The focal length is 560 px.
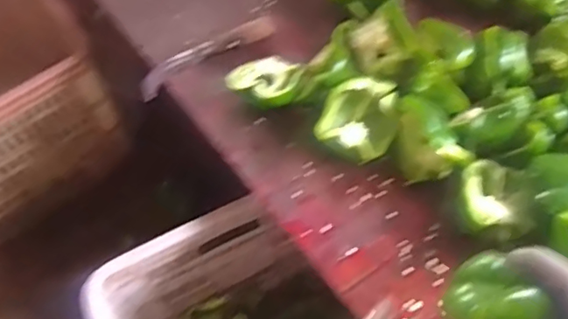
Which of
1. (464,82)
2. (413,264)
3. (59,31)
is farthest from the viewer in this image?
(59,31)

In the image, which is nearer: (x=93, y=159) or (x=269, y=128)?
(x=269, y=128)

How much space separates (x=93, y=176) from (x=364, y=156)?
809 mm

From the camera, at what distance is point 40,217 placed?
1.210 meters

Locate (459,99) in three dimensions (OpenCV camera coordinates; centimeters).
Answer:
(20.5, -7.0, 64.5)

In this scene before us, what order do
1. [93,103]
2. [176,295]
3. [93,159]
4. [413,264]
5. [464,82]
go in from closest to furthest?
1. [413,264]
2. [464,82]
3. [176,295]
4. [93,103]
5. [93,159]

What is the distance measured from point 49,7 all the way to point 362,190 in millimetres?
1267

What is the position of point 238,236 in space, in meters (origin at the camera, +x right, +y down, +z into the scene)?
(-0.062, 0.105, 0.769)

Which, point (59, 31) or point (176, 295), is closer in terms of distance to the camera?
point (176, 295)

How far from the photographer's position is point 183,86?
75.5 centimetres

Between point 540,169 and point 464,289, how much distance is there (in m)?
0.209

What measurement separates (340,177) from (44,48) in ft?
4.303

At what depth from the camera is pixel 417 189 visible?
620 mm

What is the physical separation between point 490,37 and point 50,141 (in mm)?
800

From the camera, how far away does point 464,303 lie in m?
0.388

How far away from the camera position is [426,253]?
0.577 meters

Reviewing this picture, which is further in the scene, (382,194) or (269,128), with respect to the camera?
(269,128)

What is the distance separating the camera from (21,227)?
3.936ft

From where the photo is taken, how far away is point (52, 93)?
1001 mm

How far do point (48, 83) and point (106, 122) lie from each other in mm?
144

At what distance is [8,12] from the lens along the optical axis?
5.114 feet

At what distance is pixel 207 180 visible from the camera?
1.157 metres

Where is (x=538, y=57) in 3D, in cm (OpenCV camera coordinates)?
(30.0, -12.1, 65.0)
